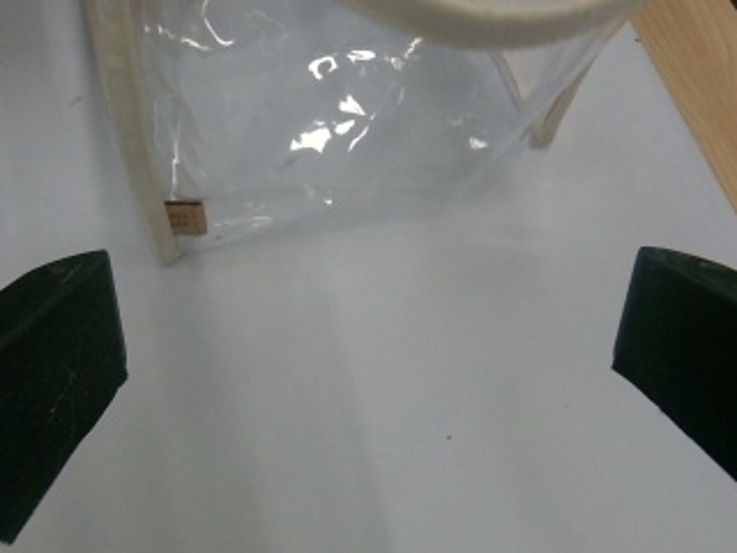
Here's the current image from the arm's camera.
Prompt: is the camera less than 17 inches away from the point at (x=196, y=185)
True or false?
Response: true

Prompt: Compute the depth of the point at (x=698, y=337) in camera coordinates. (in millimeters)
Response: 77

